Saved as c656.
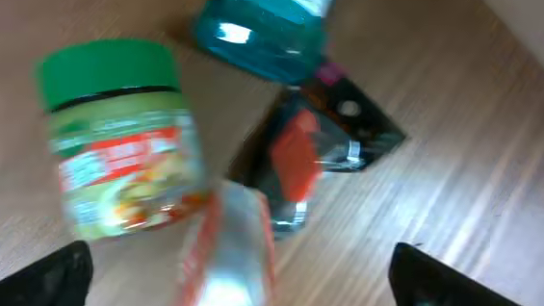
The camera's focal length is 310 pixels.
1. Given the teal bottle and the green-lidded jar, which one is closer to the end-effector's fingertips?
green-lidded jar
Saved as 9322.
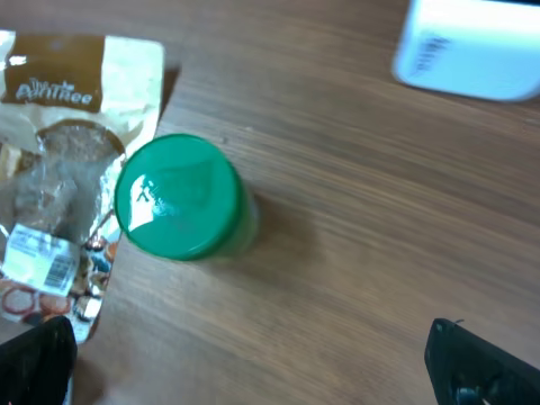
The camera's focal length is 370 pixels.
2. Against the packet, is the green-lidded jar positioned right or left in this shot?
right
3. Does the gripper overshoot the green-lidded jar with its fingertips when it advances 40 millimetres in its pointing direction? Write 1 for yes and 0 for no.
0
